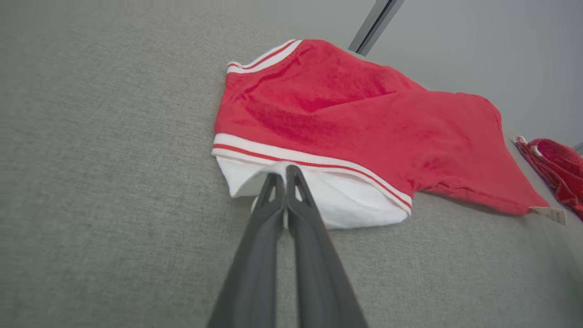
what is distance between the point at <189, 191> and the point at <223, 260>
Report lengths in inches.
approximately 1.9 in

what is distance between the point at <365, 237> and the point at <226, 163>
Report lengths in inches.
approximately 4.6 in

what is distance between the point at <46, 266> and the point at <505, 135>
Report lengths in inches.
approximately 23.9 in

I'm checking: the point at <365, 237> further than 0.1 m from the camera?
yes

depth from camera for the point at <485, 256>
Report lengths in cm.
approximately 20.4 cm

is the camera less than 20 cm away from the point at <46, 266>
yes

